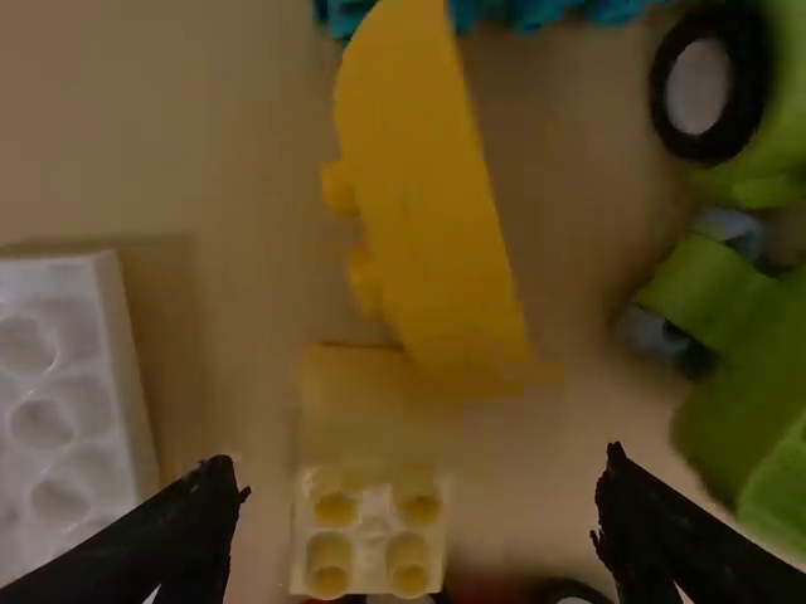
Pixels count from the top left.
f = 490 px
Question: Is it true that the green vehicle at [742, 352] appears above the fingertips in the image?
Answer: yes

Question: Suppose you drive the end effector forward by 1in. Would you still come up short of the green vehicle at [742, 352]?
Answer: no

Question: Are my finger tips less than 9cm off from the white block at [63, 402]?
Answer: yes

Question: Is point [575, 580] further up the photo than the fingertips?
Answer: no

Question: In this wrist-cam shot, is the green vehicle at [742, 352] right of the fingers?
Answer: yes

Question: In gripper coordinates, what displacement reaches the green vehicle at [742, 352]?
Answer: right by 2.6in, up by 0.9in and forward by 0.5in

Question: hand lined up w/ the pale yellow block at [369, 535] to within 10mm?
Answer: no

